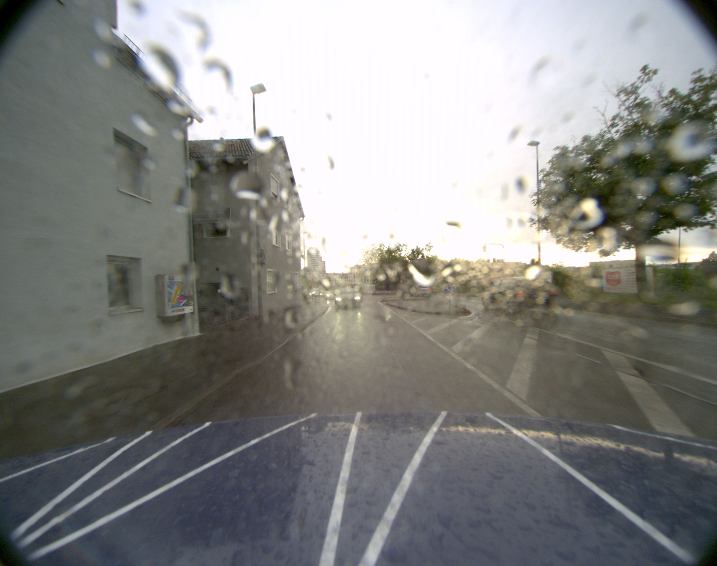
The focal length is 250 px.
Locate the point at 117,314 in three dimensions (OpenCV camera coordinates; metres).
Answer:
(-5.27, 0.63, 5.47)

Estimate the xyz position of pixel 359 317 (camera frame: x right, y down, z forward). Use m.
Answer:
(-0.02, 1.62, 12.81)

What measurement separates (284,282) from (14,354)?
12.6 metres

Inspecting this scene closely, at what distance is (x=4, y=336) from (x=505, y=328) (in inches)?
437

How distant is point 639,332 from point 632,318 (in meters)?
2.90

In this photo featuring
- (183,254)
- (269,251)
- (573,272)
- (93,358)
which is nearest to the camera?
(93,358)

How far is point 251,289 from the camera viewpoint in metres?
11.6

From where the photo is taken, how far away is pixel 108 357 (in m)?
4.97

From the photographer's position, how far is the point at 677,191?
8.85 m

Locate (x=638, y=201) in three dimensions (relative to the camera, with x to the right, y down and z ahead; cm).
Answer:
(922, -278, 833)

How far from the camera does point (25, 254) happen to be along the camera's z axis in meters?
3.81

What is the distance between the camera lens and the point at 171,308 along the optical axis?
20.6 feet

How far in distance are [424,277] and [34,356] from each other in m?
58.1

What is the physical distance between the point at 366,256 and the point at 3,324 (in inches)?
2952

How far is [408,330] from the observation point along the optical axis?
29.2 feet

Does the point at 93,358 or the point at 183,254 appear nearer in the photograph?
the point at 93,358

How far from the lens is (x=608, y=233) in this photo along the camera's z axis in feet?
32.1

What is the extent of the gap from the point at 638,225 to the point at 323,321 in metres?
12.3

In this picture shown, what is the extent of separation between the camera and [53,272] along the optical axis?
4.17 m

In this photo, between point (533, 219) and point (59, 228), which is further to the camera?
point (533, 219)

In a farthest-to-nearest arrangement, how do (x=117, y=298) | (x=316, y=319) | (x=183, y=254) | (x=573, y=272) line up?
(x=573, y=272) → (x=316, y=319) → (x=183, y=254) → (x=117, y=298)

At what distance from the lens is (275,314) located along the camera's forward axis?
46.7ft

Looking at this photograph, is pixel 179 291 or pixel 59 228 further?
pixel 179 291
